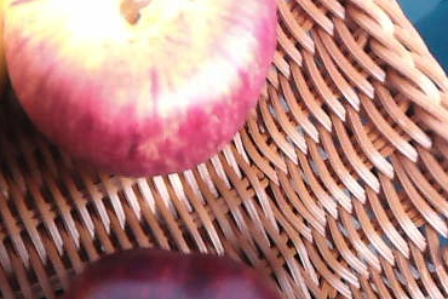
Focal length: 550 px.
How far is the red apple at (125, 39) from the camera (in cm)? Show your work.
Physical span ~ 6.2 cm
Edges: (5, 39), (276, 39)
Span in pixels = 276 - 5 = 271 px
Depth = focal length * physical span / span in pixels = 550 * 6.2 / 271 = 12.6 cm
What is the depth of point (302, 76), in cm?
15.9
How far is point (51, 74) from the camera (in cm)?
12.2
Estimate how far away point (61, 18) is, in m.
0.122
